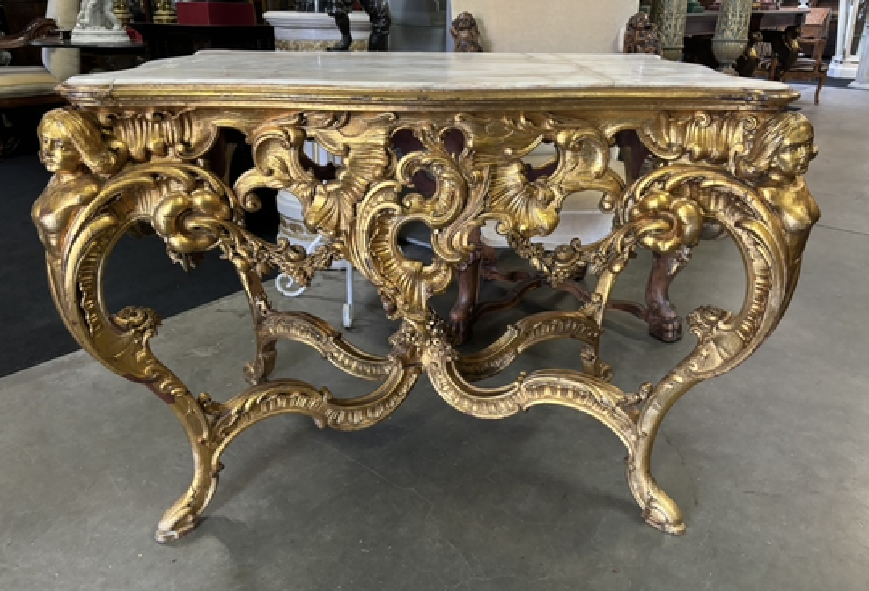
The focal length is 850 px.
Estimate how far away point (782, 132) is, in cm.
127.4
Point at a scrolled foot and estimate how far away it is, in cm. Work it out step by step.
Position in the image: (185, 511)
Opposite edges: (158, 541), (216, 475)
Apparent size = √((216 - 158)² + (541 - 475)²) = 88 px
Actual size ≈ 16.0 cm
Depth = focal length × actual size / apparent size = 850 × 16.0 / 88 = 154.5 cm
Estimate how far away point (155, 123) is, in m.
1.30
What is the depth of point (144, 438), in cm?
180.5
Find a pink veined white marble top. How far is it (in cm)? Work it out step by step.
Position in the image: (424, 74)
Opposite edges: (71, 79), (786, 89)
Apparent size = √((786 - 71)² + (89 - 79)²) = 715 px
Actual size ≈ 117.9 cm
Depth = focal length × actual size / apparent size = 850 × 117.9 / 715 = 140.2 cm
